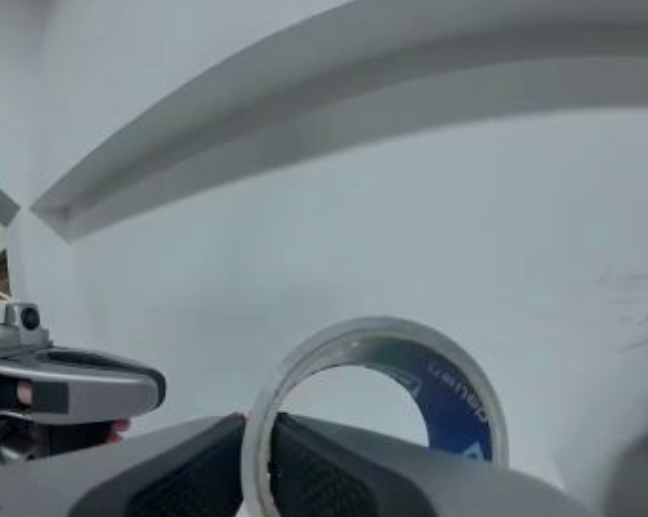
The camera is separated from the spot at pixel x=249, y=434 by 8.6 cm.
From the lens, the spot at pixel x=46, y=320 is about 77.9 cm away.
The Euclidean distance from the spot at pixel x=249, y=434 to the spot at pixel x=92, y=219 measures 106.2 cm.
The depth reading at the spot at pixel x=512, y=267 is 41.7 cm.
